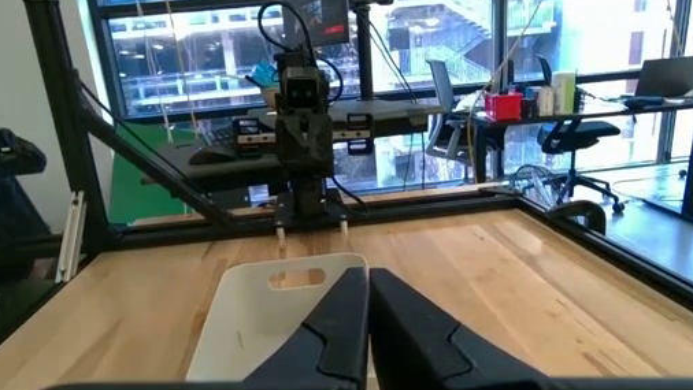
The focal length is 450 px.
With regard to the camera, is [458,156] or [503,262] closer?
[503,262]

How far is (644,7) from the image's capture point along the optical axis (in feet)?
11.49

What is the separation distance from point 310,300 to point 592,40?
389.3cm

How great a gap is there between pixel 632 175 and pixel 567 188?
2.736 feet

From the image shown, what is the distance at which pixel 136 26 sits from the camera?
10.486ft

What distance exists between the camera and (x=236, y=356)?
1.360ft

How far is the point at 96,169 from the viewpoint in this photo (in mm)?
708

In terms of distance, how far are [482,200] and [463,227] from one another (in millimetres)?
109

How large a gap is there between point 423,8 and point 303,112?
10.386 ft

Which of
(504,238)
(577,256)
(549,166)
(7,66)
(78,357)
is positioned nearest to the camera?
(78,357)

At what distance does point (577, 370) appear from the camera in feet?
1.22

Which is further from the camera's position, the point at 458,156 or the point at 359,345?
the point at 458,156

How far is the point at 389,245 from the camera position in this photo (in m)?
0.67

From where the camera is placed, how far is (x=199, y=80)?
10.939 ft

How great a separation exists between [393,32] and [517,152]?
132.3 centimetres

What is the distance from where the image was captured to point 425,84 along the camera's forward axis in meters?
3.54

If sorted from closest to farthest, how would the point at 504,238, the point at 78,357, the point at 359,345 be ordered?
1. the point at 359,345
2. the point at 78,357
3. the point at 504,238

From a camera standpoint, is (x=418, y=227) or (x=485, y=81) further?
(x=485, y=81)

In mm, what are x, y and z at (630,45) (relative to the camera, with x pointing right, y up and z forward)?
(2229, 1171, 3566)

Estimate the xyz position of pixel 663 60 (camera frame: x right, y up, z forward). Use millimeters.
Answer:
(1850, 783, 2654)

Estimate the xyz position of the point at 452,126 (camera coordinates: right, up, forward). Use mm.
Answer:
(699, 451, 2968)

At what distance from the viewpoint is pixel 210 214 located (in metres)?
0.74

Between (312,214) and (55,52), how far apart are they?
1.509 ft
